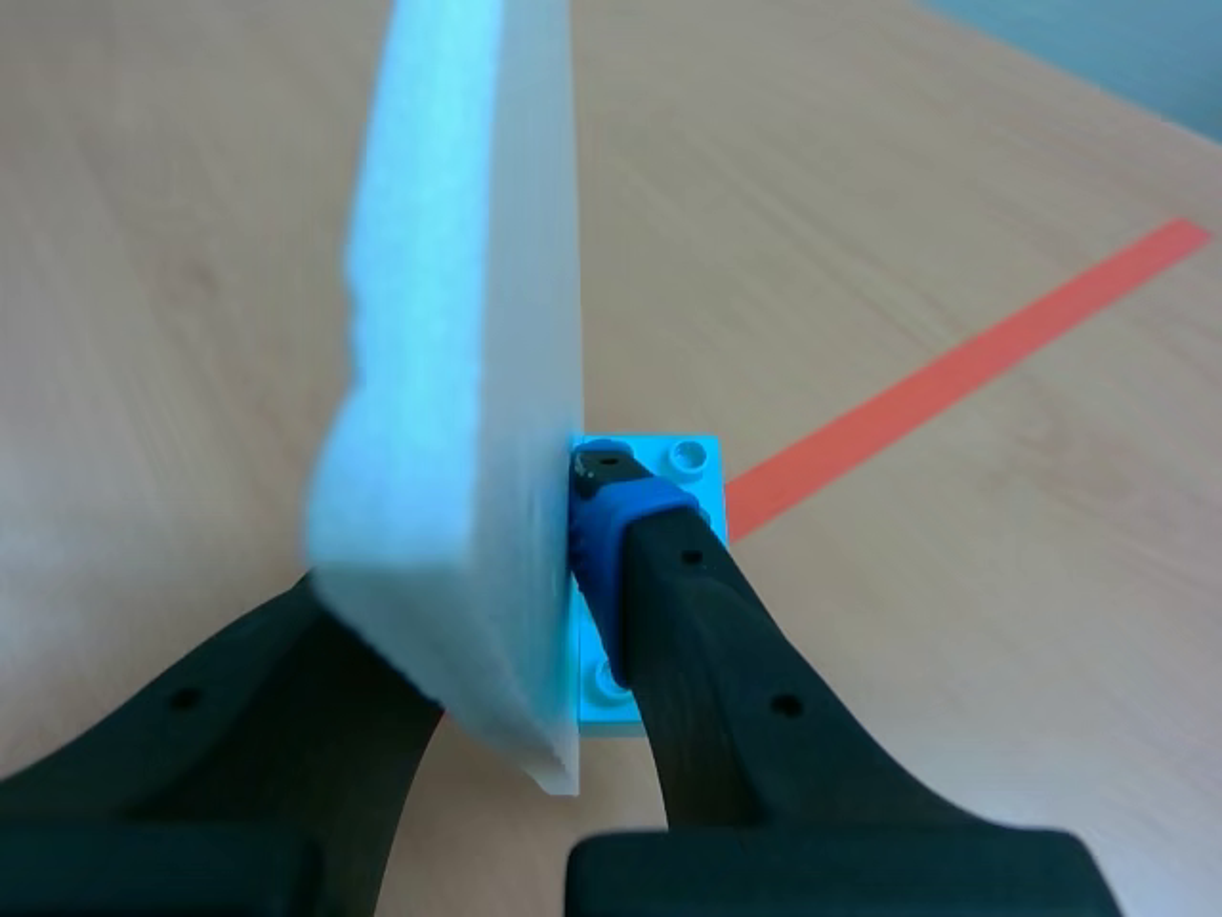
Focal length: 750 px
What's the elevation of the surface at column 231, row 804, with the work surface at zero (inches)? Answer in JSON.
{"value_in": 5.8}

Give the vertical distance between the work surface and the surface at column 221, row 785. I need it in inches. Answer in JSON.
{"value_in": 5.9}

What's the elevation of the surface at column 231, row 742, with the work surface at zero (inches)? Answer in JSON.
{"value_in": 5.9}

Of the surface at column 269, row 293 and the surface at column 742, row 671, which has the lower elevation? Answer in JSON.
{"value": "surface at column 269, row 293"}

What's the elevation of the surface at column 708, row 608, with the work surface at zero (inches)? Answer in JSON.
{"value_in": 5.7}

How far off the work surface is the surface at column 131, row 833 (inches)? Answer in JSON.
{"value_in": 6.4}

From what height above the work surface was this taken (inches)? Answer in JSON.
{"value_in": 8.5}

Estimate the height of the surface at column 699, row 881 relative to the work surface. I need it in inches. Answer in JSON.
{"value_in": 6.5}

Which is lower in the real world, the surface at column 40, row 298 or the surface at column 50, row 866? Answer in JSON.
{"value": "surface at column 40, row 298"}

